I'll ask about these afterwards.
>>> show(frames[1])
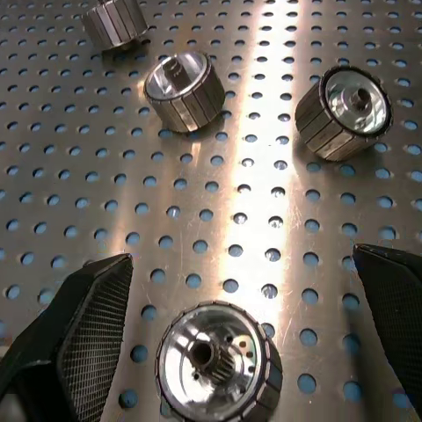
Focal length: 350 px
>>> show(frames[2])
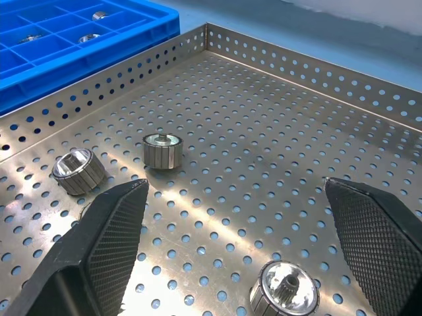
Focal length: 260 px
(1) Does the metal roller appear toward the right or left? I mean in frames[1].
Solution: Right.
